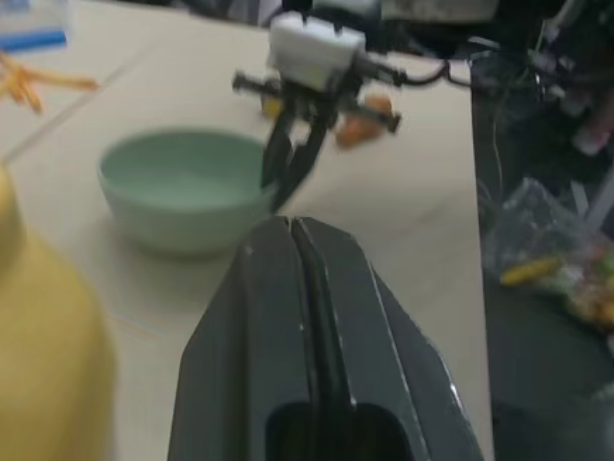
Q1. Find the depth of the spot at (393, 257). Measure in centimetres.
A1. 40.7cm.

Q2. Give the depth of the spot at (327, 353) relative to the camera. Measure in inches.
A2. 2.5in.

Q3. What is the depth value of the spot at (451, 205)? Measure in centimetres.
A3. 47.1cm.

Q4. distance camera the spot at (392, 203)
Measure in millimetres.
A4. 460mm.

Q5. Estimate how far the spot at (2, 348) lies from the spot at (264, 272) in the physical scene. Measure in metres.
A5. 0.057m.

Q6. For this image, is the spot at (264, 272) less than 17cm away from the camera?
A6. Yes.

